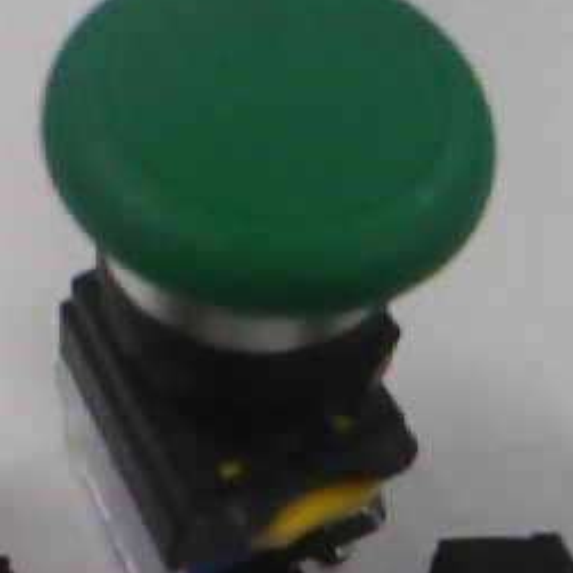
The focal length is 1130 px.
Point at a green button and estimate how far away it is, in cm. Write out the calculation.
Location: (268, 138)
Edge pixels: (44, 135), (491, 135)
Span in the image = 491 - 44 = 447 px
Real span ≈ 3.7 cm
Depth = focal length * real span / span in the image = 1130 * 3.7 / 447 = 9.4 cm
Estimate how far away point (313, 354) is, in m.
0.102
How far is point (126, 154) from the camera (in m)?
0.089
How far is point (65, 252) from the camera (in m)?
0.176
